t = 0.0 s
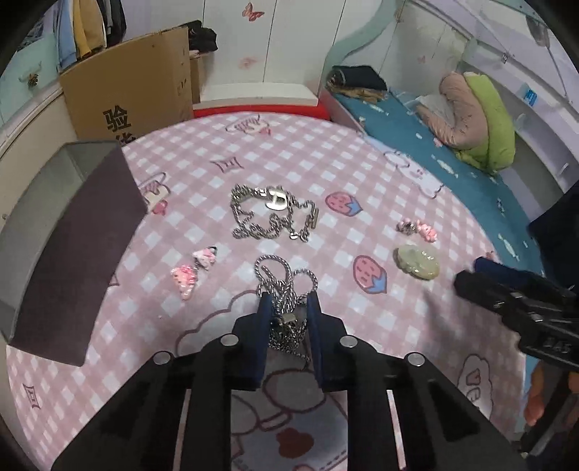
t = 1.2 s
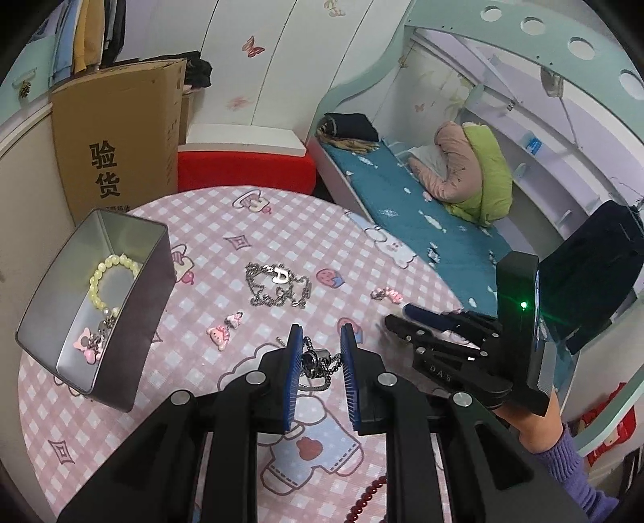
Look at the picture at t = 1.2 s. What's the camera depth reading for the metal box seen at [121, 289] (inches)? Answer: 7.1
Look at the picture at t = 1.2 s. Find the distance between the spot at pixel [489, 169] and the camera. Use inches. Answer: 44.6
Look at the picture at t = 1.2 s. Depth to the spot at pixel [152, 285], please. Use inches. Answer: 6.3
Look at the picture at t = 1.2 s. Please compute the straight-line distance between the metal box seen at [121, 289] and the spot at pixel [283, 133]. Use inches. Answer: 54.6
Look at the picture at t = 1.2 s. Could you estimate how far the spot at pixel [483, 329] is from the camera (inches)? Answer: 8.0
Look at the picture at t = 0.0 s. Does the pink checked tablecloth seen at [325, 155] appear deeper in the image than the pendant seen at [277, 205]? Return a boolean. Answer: true
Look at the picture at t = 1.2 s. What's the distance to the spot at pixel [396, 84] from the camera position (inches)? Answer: 50.3
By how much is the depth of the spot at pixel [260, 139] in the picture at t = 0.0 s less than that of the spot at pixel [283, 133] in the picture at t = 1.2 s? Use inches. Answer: 42.4
